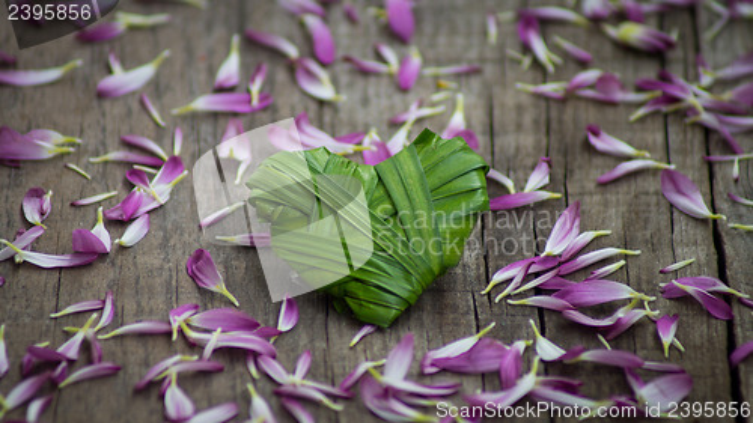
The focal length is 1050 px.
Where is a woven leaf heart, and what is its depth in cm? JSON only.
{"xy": [383, 232], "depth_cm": 37.0}
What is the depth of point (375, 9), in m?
0.492
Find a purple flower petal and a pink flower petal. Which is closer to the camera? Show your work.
Purple flower petal: at (595, 292), depth ≈ 38.0 cm
Pink flower petal: at (223, 104), depth ≈ 44.4 cm
Compare the depths: 38.0 < 44.4
Answer: purple flower petal
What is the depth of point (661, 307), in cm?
38.5
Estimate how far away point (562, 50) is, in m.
0.477
